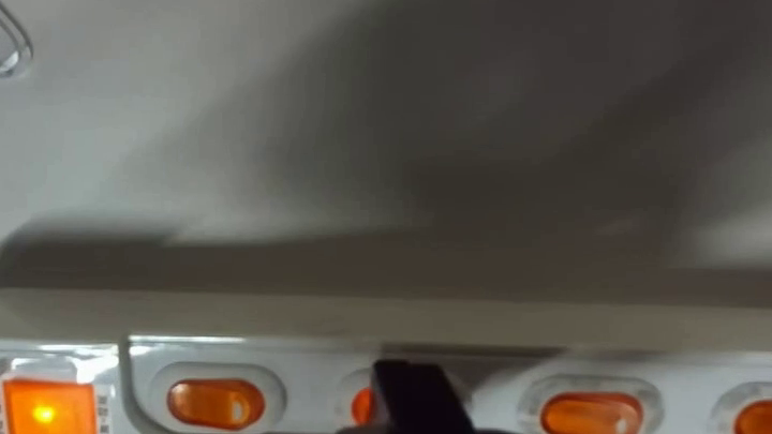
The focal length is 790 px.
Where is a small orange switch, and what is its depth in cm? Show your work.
Pixel: (220, 403)
Edge pixels: (167, 405), (265, 405)
Size in the image = 265 − 167 = 98 px
Real size ≈ 2.3 cm
Depth = focal length × real size / size in the image = 790 × 2.3 / 98 = 18.5 cm
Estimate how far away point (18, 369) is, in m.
0.178
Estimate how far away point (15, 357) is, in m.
0.176
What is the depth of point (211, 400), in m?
0.180
